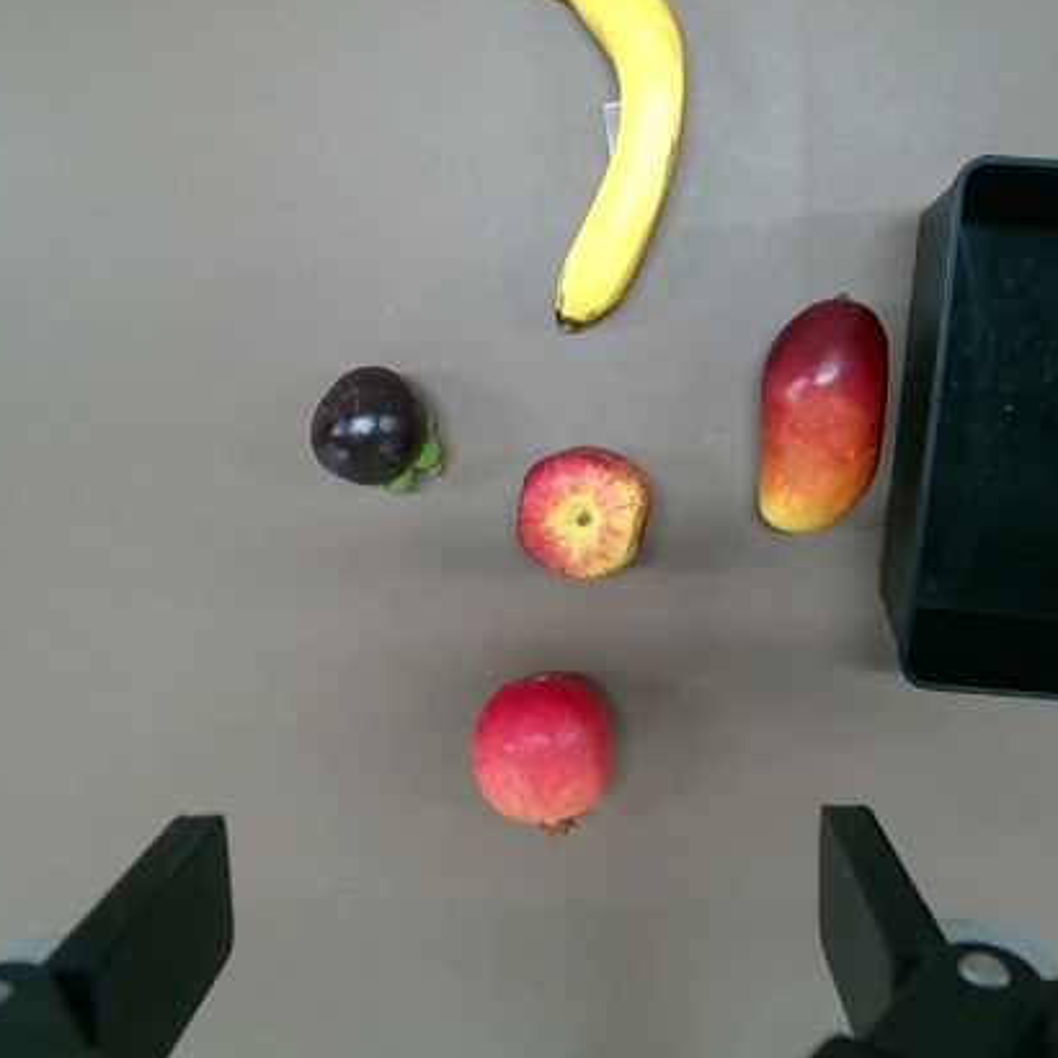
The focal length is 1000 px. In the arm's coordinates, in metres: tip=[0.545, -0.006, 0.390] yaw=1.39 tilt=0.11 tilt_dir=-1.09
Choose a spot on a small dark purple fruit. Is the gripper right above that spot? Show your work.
Small dark purple fruit: pixel (370, 424)
Going straight down, the gripper lands at: (635, 466)
Gap right in the image ~ -0.133 m
Gap up in the image ~ 0.026 m
Image right, in the arm's axes = (cos(yaw), sin(yaw)) = (cos(1.39), sin(1.39)) = (0.180, 0.984)
Image up, in the arm's axes = (-sin(yaw), cos(yaw)) = (-0.984, 0.180)
Move = gap right * image right + gap up * image up = -0.133 * (0.180, 0.984) + 0.026 * (-0.984, 0.180) = (-0.050, -0.126) m
New position = tip + move = (0.545, -0.006) + (-0.050, -0.126) = (0.495, -0.132) m
Distance to move = sqrt((-0.050)**2 + (-0.126)**2) = 0.136 m
Lined up (within 0.02 m)? 0.136 >= 0.02, so no
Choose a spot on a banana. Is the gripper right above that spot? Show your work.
Banana: pixel (618, 3)
Going straight down, the gripper lands at: (635, 466)
Gap right in the image ~ -0.006 m
Gap up in the image ~ 0.230 m
Image right, in the arm's axes = (cos(yaw), sin(yaw)) = (cos(1.39), sin(1.39)) = (0.180, 0.984)
Image up, in the arm's axes = (-sin(yaw), cos(yaw)) = (-0.984, 0.180)
Move = gap right * image right + gap up * image up = -0.006 * (0.180, 0.984) + 0.230 * (-0.984, 0.180) = (-0.227, 0.035) m
New position = tip + move = (0.545, -0.006) + (-0.227, 0.035) = (0.318, 0.029) m
Distance to move = sqrt((-0.227)**2 + 0.035**2) = 0.230 m
Lined up (within 0.02 m)? 0.230 >= 0.02, so no
